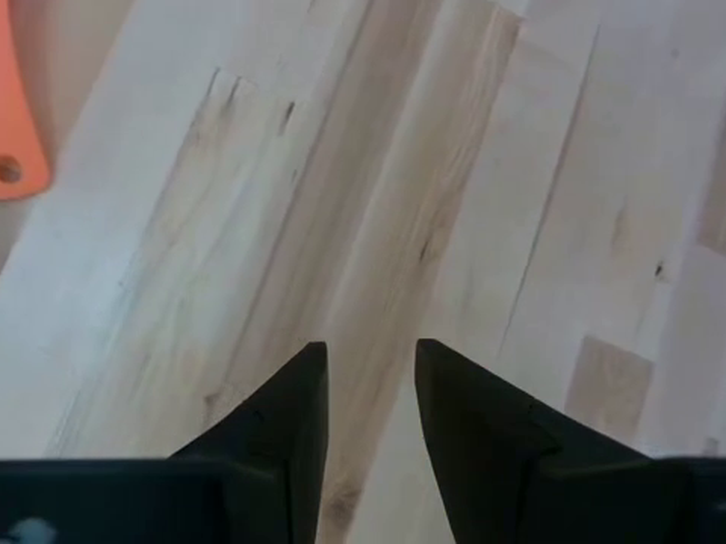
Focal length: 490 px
Ranking the surface at (466, 176) and the surface at (6, 80) by distance from the camera, which comes out farther? Answer in a sentence. Answer: For the surface at (466, 176) versus the surface at (6, 80), the deeper object is the surface at (466, 176).
How far from the camera would you say the surface at (291, 414) is? Answer in a sentence. Answer: In this image, the depth of the surface at (291, 414) is roughly 6.9 cm.
Is it the surface at (103, 162) or the surface at (702, 26) that's farther from the camera? Answer in a sentence. Answer: Checking the surface at (103, 162) against the surface at (702, 26), the farther from the camera turns out to be the surface at (702, 26).
Give the depth of the surface at (111, 363) relative to the camera. Answer in a sentence. Answer: Seen from the camera, the surface at (111, 363) lies at a depth of 19.5 cm.
What's the distance from my viewpoint to the surface at (699, 269)? Answer in a sentence. Answer: Looking through the camera, the surface at (699, 269) is about 28.6 cm away.
